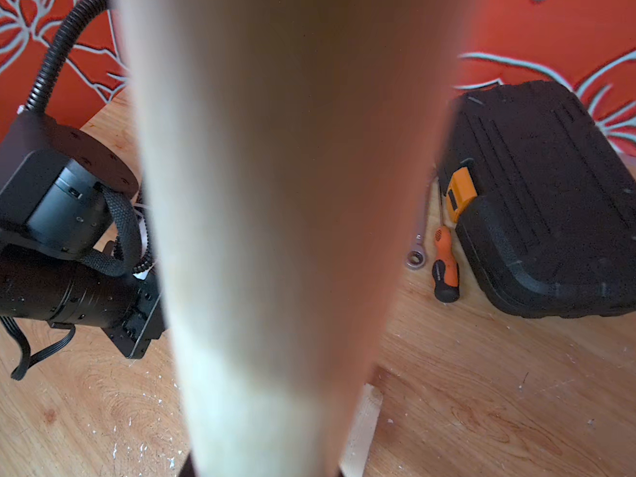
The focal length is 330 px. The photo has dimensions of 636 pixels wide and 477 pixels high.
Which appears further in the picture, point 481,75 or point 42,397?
point 481,75

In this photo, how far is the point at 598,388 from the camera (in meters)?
0.335

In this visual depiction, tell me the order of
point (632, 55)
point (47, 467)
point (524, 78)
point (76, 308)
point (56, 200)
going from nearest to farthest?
point (56, 200)
point (76, 308)
point (47, 467)
point (632, 55)
point (524, 78)

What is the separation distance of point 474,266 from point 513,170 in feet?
0.317

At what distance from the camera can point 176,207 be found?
0.149 feet

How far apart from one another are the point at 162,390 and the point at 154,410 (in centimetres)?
1.9

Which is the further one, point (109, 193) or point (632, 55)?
point (632, 55)

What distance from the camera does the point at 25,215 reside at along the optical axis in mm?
166

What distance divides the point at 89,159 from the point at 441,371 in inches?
13.56

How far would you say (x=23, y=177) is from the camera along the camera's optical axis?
157mm

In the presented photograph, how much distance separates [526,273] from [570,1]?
28.1cm

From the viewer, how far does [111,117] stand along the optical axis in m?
0.545

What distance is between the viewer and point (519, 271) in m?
0.320

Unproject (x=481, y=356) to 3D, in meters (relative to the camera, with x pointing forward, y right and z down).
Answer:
(0.347, 0.153, 0.107)

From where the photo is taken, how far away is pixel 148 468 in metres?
0.289

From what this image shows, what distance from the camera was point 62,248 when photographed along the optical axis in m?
0.184

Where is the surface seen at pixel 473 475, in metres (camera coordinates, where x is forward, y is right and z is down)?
(0.299, 0.126, 0.186)

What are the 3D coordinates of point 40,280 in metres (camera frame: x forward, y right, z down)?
(0.187, -0.185, 0.026)

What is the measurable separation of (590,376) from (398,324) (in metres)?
0.163

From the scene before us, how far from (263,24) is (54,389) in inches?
17.62

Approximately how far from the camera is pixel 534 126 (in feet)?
1.300

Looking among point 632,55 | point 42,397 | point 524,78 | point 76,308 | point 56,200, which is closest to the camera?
point 56,200
